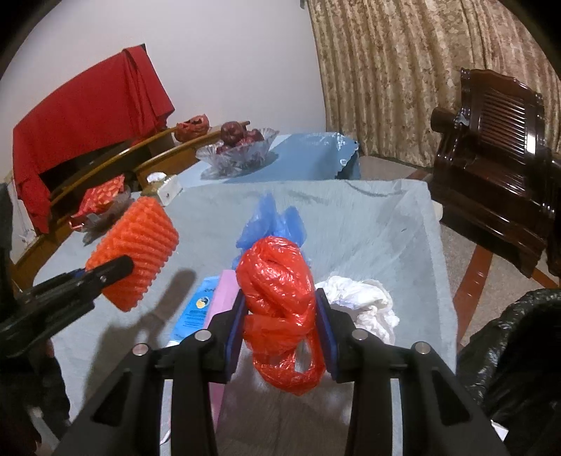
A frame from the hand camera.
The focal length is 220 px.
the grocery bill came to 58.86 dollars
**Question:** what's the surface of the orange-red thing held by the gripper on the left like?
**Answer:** it has a bumpy, net-like texture all over.

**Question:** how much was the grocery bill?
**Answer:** 58.86 dollars

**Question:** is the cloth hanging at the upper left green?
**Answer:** no, it's red

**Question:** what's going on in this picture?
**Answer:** black gripper fingers reach over a grey-covered table holding a red netted bundle and other colourful items, with a dark wooden chair and a patterned curtain behind.

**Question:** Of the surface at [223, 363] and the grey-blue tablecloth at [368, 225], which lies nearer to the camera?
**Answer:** the surface at [223, 363]

